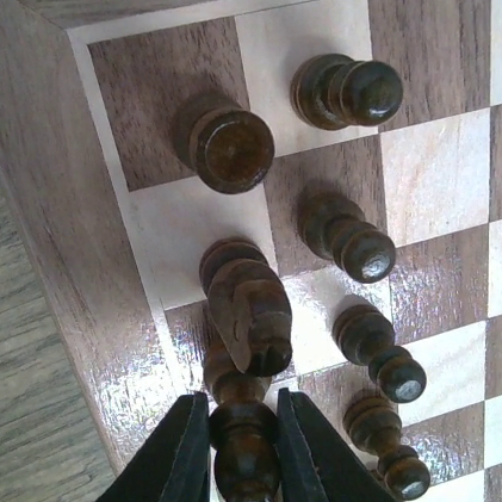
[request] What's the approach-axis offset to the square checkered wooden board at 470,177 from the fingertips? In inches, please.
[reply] 1.8 in.
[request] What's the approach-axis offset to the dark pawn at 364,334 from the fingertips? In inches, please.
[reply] 1.0 in.
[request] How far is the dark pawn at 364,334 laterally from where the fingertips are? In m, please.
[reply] 0.030 m right.
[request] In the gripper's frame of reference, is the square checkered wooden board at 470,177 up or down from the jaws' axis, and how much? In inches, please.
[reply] 1.5 in up.
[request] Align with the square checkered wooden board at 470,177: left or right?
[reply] Right.
